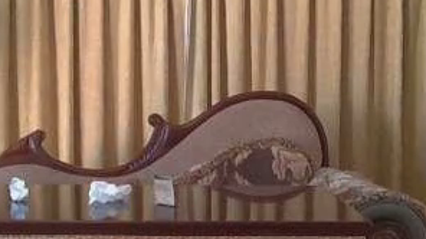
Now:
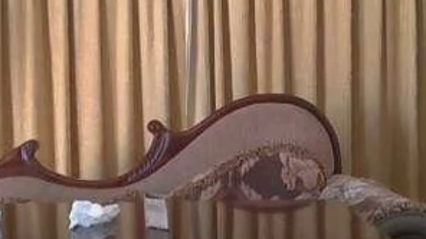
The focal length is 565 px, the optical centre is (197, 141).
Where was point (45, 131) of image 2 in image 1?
[49, 123]
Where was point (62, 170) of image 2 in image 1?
[66, 159]
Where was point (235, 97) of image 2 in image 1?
[230, 93]
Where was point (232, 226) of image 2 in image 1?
[229, 204]
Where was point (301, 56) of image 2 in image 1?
[293, 56]
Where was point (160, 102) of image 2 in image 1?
[160, 97]
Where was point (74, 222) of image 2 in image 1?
[92, 198]
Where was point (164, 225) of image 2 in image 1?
[171, 202]
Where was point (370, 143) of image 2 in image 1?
[357, 139]
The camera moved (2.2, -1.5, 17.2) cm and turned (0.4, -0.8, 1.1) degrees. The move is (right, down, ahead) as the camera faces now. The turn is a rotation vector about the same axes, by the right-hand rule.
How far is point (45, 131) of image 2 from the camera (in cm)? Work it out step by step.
Same point in image 1: (49, 123)
Lens distortion: small
Without the rotation = (49, 123) rotated by (-0.4, 0.8, -1.1) degrees = (57, 130)
Shift in x = 57 - 45 = 12 px
Pixels from centre = 57 - 197 = -140 px
Depth = (focal length * move right - pixels from centre * move ahead) / shift = (565 * 2.2 - (-140) * 17.2) / 12 = (1243 - (-2408)) / 12 = 3651 / 12 = 304.2 cm
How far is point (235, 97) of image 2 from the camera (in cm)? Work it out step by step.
Same point in image 1: (230, 93)
Lens distortion: small
Without the rotation = (230, 93) rotated by (-0.4, 0.8, -1.1) degrees = (237, 96)
Shift in x = 237 - 235 = 2 px, too small to triangulate
Depth by eye ≈ 303.8 cm
